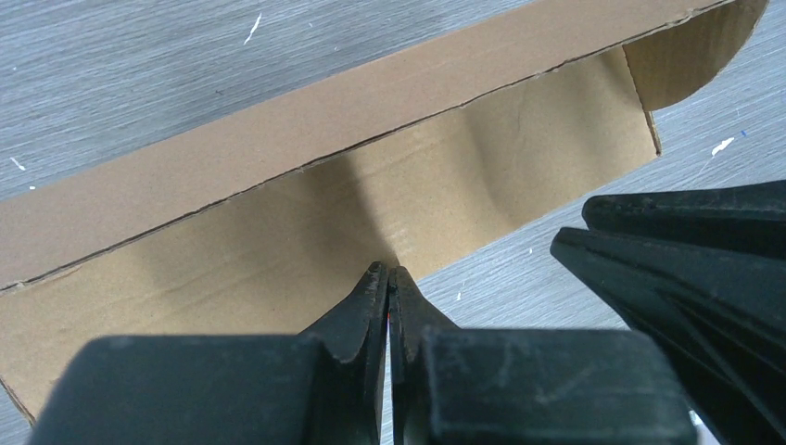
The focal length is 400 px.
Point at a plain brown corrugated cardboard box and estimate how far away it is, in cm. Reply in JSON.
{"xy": [217, 234], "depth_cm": 13.6}
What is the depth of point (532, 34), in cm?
11.8
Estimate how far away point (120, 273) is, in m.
0.130
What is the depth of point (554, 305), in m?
0.382
